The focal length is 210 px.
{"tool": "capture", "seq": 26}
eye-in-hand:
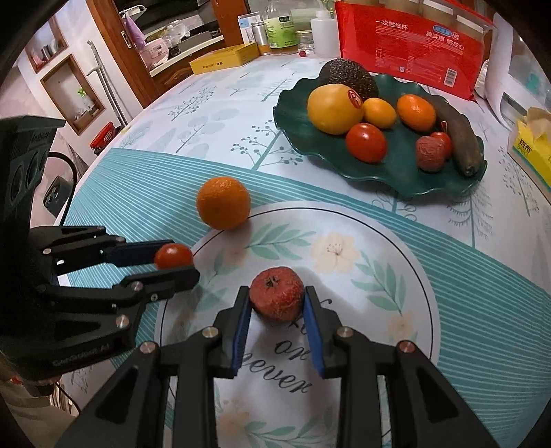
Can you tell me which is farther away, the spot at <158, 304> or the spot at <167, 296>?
the spot at <158, 304>
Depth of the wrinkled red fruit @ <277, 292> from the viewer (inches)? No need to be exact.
roughly 4 in
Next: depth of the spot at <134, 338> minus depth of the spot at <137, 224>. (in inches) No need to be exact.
roughly -5 in
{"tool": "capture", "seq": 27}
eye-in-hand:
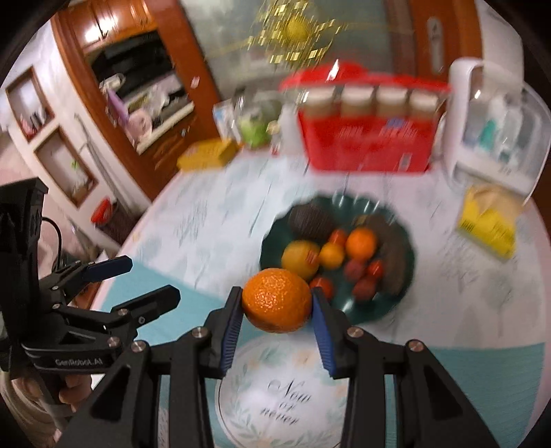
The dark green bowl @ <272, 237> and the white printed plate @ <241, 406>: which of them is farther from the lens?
the dark green bowl
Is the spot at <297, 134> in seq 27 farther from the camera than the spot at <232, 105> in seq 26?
yes
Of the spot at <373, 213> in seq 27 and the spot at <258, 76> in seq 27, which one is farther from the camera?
the spot at <258, 76> in seq 27
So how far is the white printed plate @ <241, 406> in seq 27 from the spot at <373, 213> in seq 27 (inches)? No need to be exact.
roughly 14 in
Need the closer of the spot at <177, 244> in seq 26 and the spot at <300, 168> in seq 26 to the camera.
the spot at <177, 244> in seq 26
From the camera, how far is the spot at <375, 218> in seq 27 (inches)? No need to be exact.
roughly 12 in
